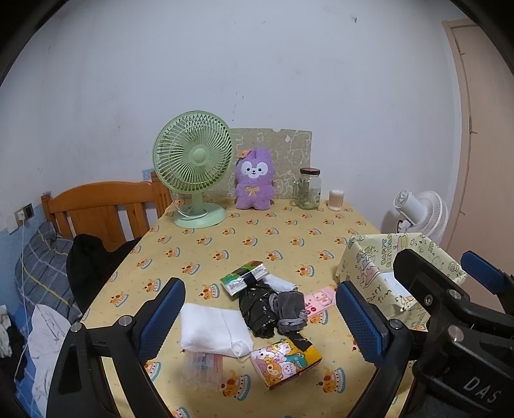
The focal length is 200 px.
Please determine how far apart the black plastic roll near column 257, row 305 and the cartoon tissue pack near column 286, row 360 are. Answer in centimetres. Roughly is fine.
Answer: 9
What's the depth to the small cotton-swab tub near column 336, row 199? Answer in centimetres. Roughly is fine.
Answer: 69
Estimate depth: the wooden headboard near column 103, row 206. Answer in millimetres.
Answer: 723
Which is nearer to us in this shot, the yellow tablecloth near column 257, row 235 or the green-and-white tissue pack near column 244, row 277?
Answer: green-and-white tissue pack
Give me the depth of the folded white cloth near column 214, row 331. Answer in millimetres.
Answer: 211
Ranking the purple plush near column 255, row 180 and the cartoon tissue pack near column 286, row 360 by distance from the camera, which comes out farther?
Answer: purple plush
